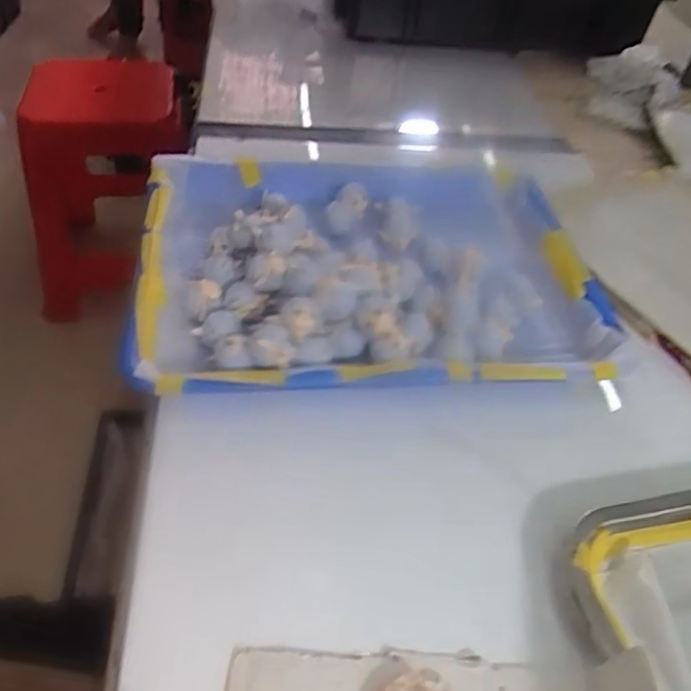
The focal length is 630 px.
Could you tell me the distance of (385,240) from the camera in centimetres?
50.2

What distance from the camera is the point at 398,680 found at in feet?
0.929

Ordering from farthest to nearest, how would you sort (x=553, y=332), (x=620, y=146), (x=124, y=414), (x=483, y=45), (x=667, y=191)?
(x=124, y=414)
(x=483, y=45)
(x=620, y=146)
(x=667, y=191)
(x=553, y=332)

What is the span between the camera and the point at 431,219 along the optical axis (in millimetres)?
505

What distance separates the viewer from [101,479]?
1170 millimetres

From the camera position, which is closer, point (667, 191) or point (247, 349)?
point (247, 349)

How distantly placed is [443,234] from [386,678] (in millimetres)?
321

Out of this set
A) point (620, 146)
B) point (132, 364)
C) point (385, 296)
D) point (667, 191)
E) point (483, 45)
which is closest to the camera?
point (132, 364)

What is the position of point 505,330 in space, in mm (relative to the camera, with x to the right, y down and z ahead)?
(109, -10, 428)

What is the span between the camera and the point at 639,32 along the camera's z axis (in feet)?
3.009

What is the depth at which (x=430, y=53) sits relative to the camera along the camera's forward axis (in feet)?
3.120

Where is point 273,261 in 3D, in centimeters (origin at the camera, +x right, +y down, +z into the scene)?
(-4.8, -5.6, 41.7)

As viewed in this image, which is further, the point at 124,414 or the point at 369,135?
the point at 124,414

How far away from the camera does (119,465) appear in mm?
1164

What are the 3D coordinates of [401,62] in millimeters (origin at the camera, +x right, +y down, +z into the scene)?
(90, -457, 1011)

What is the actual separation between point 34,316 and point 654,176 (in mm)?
1833

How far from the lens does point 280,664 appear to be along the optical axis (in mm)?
288

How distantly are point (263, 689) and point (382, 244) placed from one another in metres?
0.329

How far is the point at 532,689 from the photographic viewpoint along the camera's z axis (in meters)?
0.292

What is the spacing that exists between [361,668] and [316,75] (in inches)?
42.52

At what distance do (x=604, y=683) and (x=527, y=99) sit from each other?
946mm

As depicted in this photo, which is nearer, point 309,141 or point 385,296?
point 385,296

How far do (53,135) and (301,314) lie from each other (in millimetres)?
1358
